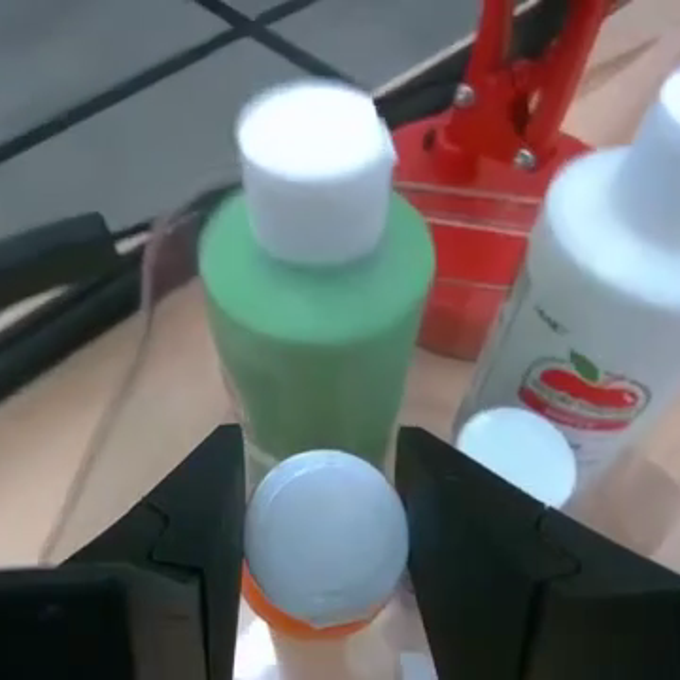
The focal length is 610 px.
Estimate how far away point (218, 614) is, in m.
0.06
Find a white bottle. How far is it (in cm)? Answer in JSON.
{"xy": [663, 246], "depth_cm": 11.8}
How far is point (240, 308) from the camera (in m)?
0.12
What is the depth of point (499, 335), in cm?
16.8
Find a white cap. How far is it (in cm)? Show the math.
Location: (314, 144)
Endpoints: (306, 80), (332, 263)
Size in the image = √((332 − 306)² + (263 − 80)²) = 185 px
Physical size ≈ 3.3 cm
Distance from the camera = focal length × physical size ÷ size in the image = 610 × 3.3 ÷ 185 = 10.9 cm
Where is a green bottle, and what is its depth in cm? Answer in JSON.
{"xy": [314, 238], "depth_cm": 11.1}
